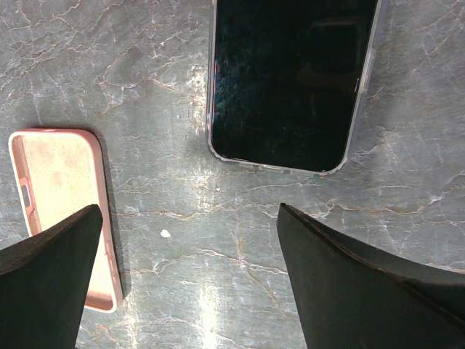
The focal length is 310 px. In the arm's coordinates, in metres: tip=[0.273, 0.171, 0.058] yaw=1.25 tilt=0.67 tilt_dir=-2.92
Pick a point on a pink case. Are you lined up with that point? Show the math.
Pink case: pixel (56, 155)
Spot straight below the gripper: (219, 179)
Gap right in the picture ≈ -0.124 m
Gap up in the picture ≈ 0.004 m
Picture right, in the arm's axes = (cos(yaw), sin(yaw)) = (cos(1.25), sin(1.25)) = (0.315, 0.949)
Picture up, in the arm's axes = (-sin(yaw), cos(yaw)) = (-0.949, 0.315)
Move = gap right · picture right + gap up · picture up = -0.124 · (0.315, 0.949) + 0.004 · (-0.949, 0.315) = (-0.043, -0.116) m
New position = tip + move = (0.273, 0.171) + (-0.043, -0.116) = (0.230, 0.055) m
Length of the move = √((-0.043)² + (-0.116)²) = 0.124 m
Lined up (within 0.02 m)? 0.124 ≥ 0.02, so no
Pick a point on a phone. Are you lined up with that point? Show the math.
Phone: pixel (290, 52)
Spot straight below the gripper: (219, 179)
Gap right in the picture ≈ 0.037 m
Gap up in the picture ≈ 0.071 m
Picture right, in the arm's axes = (cos(yaw), sin(yaw)) = (cos(1.25), sin(1.25)) = (0.315, 0.949)
Picture up, in the arm's axes = (-sin(yaw), cos(yaw)) = (-0.949, 0.315)
Move = gap right · picture right + gap up · picture up = 0.037 · (0.315, 0.949) + 0.071 · (-0.949, 0.315) = (-0.056, 0.057) m
New position = tip + move = (0.273, 0.171) + (-0.056, 0.057) = (0.217, 0.228) m
Length of the move = √((-0.056)² + 0.057²) = 0.080 m
Lined up (within 0.02 m)? 0.080 ≥ 0.02, so no
